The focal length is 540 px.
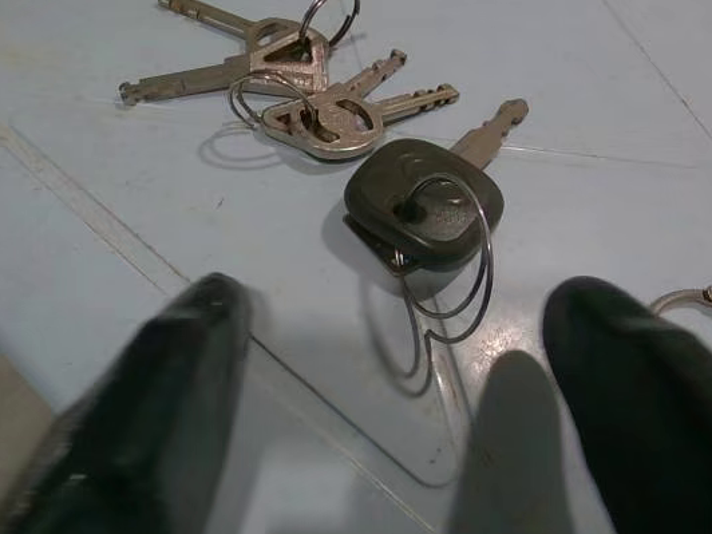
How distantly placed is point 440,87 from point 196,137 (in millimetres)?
72

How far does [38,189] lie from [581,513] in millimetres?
128

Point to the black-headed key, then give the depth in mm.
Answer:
[430, 204], 117 mm

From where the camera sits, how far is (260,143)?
0.139 metres

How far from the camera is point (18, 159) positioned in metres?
0.125

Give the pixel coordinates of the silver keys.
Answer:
[284, 67]

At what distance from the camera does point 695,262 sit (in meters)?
0.135

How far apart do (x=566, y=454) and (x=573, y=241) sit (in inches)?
2.12

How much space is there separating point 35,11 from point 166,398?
149 mm

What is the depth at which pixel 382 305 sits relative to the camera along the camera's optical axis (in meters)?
0.116

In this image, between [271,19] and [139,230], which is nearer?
[139,230]

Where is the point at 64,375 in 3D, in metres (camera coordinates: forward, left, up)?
(0.096, 0.052, -0.019)

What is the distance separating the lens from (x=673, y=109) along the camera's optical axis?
178 millimetres

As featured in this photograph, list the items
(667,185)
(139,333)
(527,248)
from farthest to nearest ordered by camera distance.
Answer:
(667,185), (527,248), (139,333)

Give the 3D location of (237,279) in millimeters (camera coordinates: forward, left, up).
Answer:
(114, 25, -3)

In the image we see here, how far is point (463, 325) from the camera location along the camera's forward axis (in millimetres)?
116

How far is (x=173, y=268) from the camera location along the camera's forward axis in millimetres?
113

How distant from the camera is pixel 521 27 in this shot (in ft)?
0.638

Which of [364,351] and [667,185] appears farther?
[667,185]
